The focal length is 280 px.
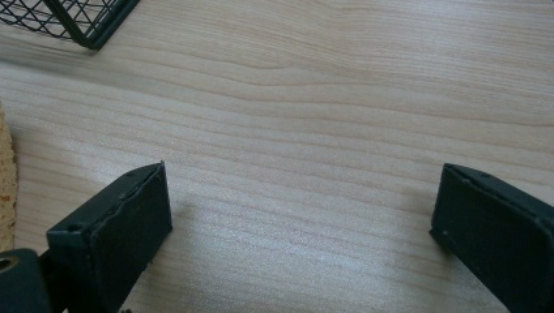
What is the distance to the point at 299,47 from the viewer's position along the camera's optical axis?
13.5 cm

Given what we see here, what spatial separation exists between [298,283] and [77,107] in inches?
4.51

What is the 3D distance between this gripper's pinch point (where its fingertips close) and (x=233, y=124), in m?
0.034

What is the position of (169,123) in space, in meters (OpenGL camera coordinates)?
(-0.044, 0.014, -0.116)

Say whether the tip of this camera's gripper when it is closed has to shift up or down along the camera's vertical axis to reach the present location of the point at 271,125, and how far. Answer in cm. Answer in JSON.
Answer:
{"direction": "up", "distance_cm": 2.1}

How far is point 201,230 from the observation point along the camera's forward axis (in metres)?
0.097

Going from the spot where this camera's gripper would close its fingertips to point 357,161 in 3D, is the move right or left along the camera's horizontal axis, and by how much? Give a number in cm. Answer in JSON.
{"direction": "right", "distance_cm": 2.2}

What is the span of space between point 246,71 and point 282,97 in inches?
0.87

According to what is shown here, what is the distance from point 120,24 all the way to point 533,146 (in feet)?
0.638

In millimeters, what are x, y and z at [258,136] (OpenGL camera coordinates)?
(-7, 8, -114)

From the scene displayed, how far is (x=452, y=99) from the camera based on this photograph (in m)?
0.122

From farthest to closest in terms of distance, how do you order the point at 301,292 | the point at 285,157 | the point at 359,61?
1. the point at 359,61
2. the point at 285,157
3. the point at 301,292

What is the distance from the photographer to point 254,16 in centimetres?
14.6

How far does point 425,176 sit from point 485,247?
40 mm

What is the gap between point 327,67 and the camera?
13.0 centimetres

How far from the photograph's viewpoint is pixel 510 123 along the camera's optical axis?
0.116 metres

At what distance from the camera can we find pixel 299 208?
3.96 inches

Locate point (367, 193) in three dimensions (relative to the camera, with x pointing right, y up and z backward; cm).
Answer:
(3.3, -1.3, -10.3)

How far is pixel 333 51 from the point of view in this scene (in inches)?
5.29

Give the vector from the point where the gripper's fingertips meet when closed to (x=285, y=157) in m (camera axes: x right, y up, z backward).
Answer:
(-0.005, 0.008, 0.003)

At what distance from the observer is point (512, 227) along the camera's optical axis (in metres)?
0.061

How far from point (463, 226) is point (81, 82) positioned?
0.509 feet

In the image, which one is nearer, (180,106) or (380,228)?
(380,228)

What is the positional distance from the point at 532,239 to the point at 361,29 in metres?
0.117

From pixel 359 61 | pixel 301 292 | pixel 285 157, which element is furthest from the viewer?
pixel 359 61

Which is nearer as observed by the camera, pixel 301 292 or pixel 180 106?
pixel 301 292

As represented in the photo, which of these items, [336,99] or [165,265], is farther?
[336,99]
